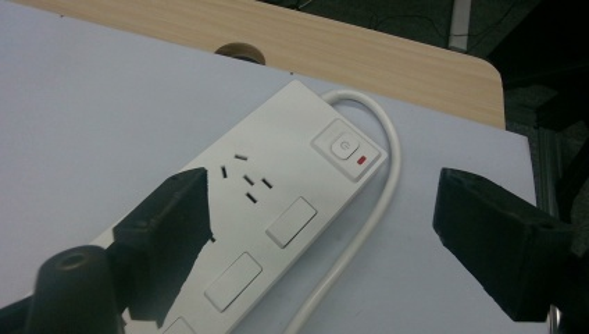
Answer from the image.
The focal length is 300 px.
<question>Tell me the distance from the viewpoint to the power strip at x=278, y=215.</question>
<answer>172 mm</answer>
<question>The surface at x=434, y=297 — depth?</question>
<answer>185 mm</answer>
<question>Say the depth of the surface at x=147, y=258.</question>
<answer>63 mm</answer>
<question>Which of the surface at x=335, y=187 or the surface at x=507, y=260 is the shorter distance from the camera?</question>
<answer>the surface at x=507, y=260</answer>
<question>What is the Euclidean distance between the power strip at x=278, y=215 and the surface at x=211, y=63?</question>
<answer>143 mm</answer>
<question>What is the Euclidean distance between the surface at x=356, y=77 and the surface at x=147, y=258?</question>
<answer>255 mm</answer>
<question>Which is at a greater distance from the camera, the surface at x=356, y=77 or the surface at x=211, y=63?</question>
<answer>the surface at x=356, y=77</answer>
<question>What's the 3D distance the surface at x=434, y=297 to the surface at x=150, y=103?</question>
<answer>234 mm</answer>
